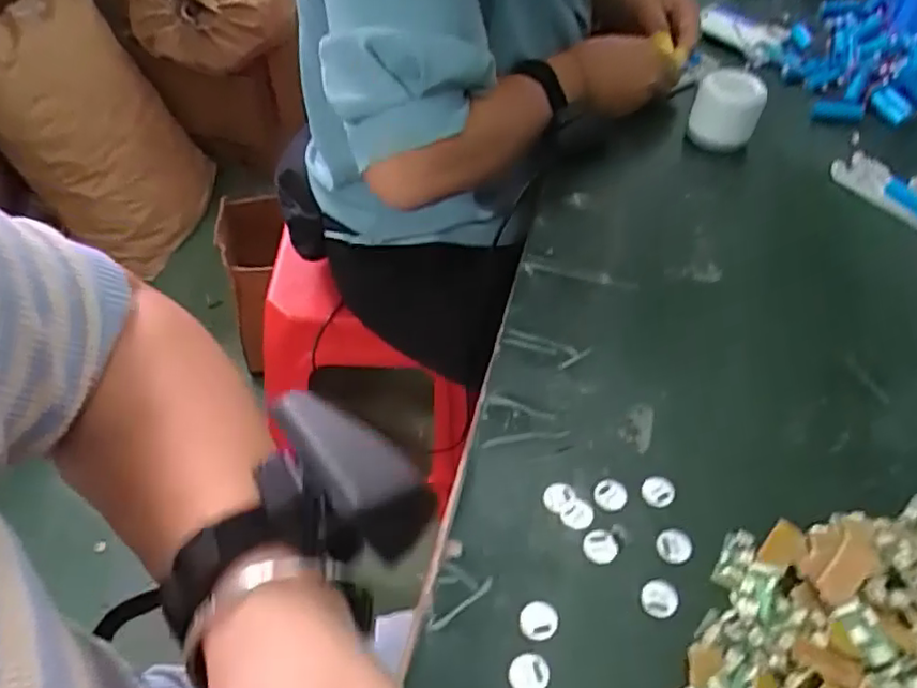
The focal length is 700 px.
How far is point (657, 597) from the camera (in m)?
0.35
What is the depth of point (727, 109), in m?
0.68
